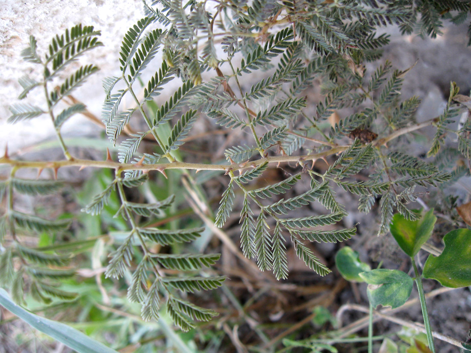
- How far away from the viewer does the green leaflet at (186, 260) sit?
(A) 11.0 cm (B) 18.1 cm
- (A) 11.0 cm
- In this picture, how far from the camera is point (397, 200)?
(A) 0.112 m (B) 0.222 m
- (A) 0.112 m
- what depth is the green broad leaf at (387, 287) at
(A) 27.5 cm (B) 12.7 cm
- (B) 12.7 cm
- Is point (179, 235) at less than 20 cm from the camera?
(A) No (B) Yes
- (B) Yes
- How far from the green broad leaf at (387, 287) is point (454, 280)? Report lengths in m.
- 0.020 m.
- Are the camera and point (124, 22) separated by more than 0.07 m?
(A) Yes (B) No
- (A) Yes
